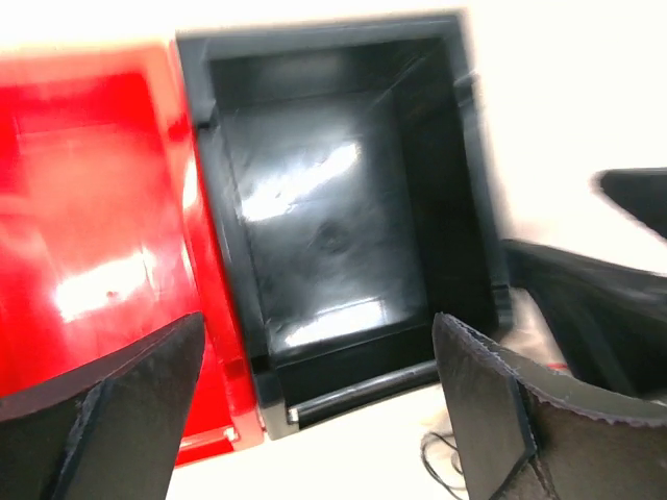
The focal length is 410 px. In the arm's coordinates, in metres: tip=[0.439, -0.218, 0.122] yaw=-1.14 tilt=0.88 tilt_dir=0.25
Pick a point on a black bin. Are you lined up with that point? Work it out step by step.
Black bin: at (341, 156)
Going straight down, the gripper lands at: (289, 297)
Offset right in the picture ≈ 0.031 m
Offset up in the picture ≈ 0.084 m
Picture right, in the arm's axes = (cos(yaw), sin(yaw)) = (cos(-1.14), sin(-1.14)) = (0.418, -0.909)
Picture up, in the arm's axes = (-sin(yaw), cos(yaw)) = (0.909, 0.418)
Move = offset right × picture right + offset up × picture up = 0.031 × (0.418, -0.909) + 0.084 × (0.909, 0.418) = (0.089, 0.007) m
New position = tip + move = (0.439, -0.218) + (0.089, 0.007) = (0.528, -0.211) m
Length of the move = √(0.089² + 0.007²) = 0.089 m
Lined up (within 0.02 m)? 0.089 ≥ 0.02, so no
